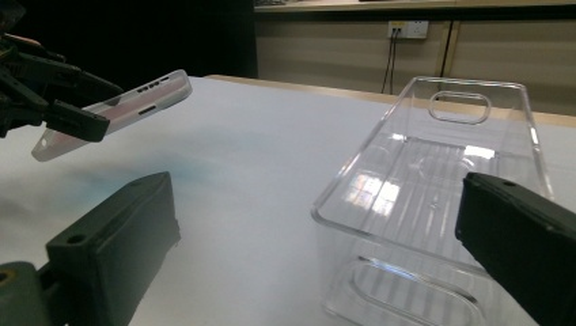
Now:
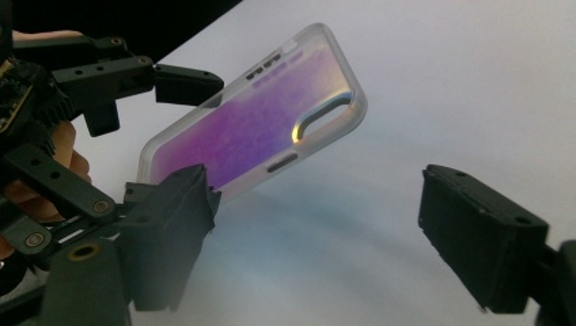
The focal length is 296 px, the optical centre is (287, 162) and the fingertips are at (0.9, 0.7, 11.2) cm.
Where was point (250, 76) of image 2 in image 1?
[140, 90]
